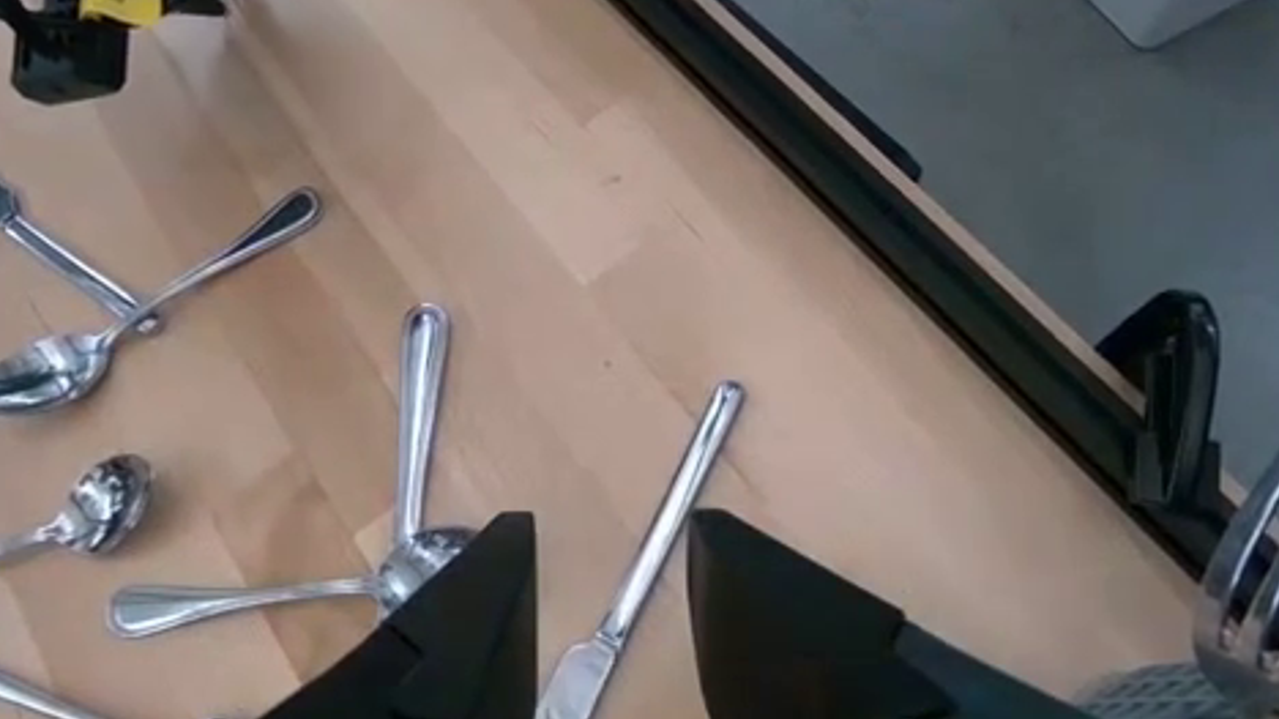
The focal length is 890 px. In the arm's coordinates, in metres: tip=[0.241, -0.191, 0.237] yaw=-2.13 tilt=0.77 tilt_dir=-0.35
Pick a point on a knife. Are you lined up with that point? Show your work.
Knife: at (588, 662)
Where the gripper would land if it went straight down: (681, 704)
Error right in the picture ≈ -0.033 m
Error up in the picture ≈ 0.015 m
Picture right, in the arm's axes = (cos(yaw), sin(yaw)) = (cos(-2.13), sin(-2.13)) = (-0.531, -0.848)
Picture up, in the arm's axes = (-sin(yaw), cos(yaw)) = (0.848, -0.531)
Move = error right · picture right + error up · picture up = -0.033 · (-0.531, -0.848) + 0.015 · (0.848, -0.531) = (0.030, 0.020) m
New position = tip + move = (0.241, -0.191) + (0.030, 0.020) = (0.271, -0.171) m
Distance to move = √(0.030² + 0.020²) = 0.036 m
Lined up (within 0.02 m)? 0.036 ≥ 0.02, so no
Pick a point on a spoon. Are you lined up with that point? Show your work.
Spoon: at (53, 373)
Where the gripper would land if it went straight down: (681, 704)
Error right in the picture ≈ -0.273 m
Error up in the picture ≈ 0.143 m
Picture right, in the arm's axes = (cos(yaw), sin(yaw)) = (cos(-2.13), sin(-2.13)) = (-0.531, -0.848)
Picture up, in the arm's axes = (-sin(yaw), cos(yaw)) = (0.848, -0.531)
Move = error right · picture right + error up · picture up = -0.273 · (-0.531, -0.848) + 0.143 · (0.848, -0.531) = (0.266, 0.156) m
New position = tip + move = (0.241, -0.191) + (0.266, 0.156) = (0.507, -0.035) m
Distance to move = √(0.266² + 0.156²) = 0.308 m
Lined up (within 0.02 m)? 0.308 ≥ 0.02, so no
